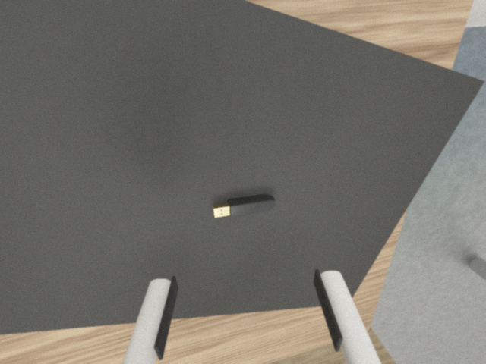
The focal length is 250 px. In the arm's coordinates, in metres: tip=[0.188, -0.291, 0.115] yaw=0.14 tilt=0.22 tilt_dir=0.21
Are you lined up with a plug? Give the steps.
Plug: pixel (244, 205)
Going straight down, the gripper lands at: (225, 213)
Gap right in the picture ≈ 0.015 m
Gap up in the picture ≈ 0.006 m
Picture right, in the arm's axes = (cos(yaw), sin(yaw)) = (cos(0.14), sin(0.14)) = (0.990, 0.140)
Picture up, in the arm's axes = (-sin(yaw), cos(yaw)) = (-0.140, 0.990)
Move = gap right × picture right + gap up × picture up = 0.015 × (0.990, 0.140) + 0.006 × (-0.140, 0.990) = (0.014, 0.008) m
Target = tip + move = (0.188, -0.291) + (0.014, 0.008) = (0.202, -0.283) m
Length of the move = √(0.014² + 0.008²) = 0.016 m
Lined up (within 0.02 m)? 0.016 < 0.02, so yes
